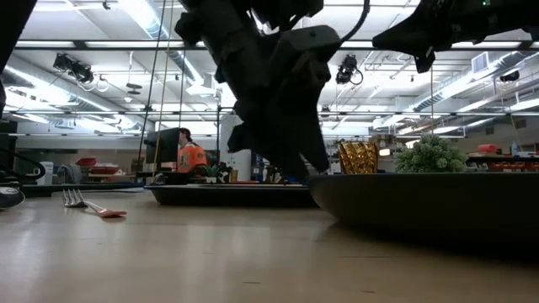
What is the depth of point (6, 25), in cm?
36.6
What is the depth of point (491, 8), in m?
0.352
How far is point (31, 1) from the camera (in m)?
0.378
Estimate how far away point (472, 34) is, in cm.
37.1
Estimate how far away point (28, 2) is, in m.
0.375
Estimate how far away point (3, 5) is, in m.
0.354
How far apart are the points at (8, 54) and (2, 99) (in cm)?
6.4
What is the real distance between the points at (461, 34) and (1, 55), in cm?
62.7
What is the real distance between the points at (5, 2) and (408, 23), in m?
0.538
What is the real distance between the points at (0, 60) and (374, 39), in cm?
52.9
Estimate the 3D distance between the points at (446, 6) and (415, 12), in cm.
4.3
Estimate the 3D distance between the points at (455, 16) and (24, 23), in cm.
56.2
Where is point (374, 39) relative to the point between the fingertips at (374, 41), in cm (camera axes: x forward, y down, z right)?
-0.5, -0.1, -0.2
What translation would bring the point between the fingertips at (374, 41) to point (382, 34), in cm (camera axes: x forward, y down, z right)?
-1.1, -0.6, 0.8
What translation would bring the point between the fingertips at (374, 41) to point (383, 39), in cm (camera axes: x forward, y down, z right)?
-1.2, 0.1, 0.9
